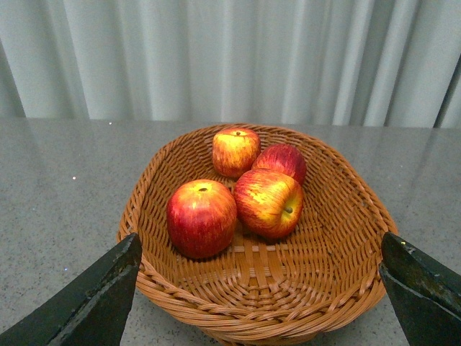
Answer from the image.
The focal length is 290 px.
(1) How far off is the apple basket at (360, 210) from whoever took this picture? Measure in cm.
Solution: ~27.3 cm
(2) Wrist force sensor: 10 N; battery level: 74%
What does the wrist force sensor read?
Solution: The wrist force sensor reads 10 N.
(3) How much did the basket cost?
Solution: I can't tell the basket's price from a photo.
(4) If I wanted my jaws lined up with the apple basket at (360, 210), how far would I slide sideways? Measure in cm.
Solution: Right: 11.6 cm
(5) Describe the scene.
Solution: A round, woven brown basket holding several red and yellow fruits that look like apples sits on a speckled gray surface. A pale curtain hangs in the background. Dark gripper fingers reach in from the lower left and right edges.
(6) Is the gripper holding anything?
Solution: No, it's empty.
